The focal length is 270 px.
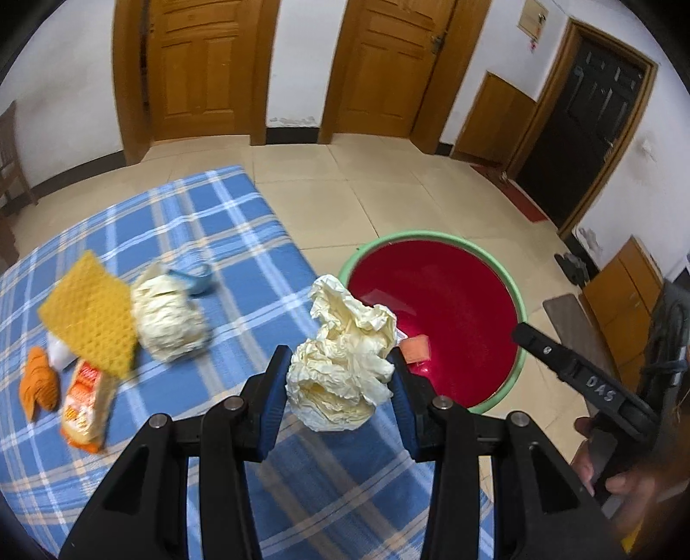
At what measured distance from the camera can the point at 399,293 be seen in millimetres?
438

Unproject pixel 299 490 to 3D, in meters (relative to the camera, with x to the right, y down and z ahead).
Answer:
(-0.027, 0.133, 0.131)

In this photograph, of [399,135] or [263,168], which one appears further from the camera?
[399,135]

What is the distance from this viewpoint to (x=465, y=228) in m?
1.354

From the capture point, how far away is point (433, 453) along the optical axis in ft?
0.205

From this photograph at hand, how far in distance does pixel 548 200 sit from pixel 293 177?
2296 millimetres

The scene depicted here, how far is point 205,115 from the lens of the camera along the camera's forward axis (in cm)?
139.0

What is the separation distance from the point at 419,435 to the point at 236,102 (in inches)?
77.59

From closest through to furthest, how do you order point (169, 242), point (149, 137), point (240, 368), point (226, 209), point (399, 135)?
point (240, 368), point (169, 242), point (226, 209), point (149, 137), point (399, 135)

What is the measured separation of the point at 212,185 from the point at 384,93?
6.394ft

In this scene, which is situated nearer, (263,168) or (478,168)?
(263,168)

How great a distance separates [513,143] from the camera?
1.931 m

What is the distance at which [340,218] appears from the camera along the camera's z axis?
1.177 meters

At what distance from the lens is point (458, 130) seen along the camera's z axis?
1797mm

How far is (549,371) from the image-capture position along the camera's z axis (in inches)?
33.76

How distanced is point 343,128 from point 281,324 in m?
2.013

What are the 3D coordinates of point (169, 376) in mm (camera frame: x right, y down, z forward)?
(-128, 68, 158)

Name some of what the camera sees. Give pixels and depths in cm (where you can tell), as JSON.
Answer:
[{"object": "red basin", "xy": [436, 319], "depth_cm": 45.4}, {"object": "snack packet", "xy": [86, 407]}, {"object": "yellow sponge cloth", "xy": [93, 315]}, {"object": "crumpled paper wad", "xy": [345, 366], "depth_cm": 10.8}]
